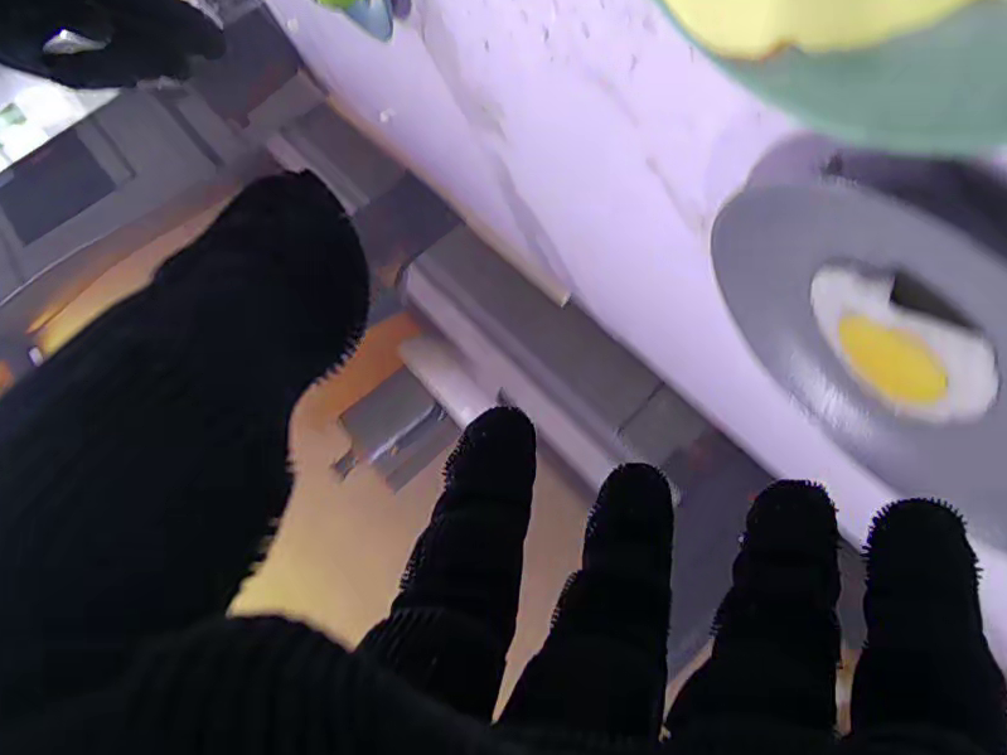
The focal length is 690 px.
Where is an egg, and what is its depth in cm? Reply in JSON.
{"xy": [918, 359], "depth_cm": 24.7}
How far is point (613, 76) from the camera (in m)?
0.32
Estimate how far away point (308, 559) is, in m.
0.63
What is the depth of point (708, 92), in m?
0.27
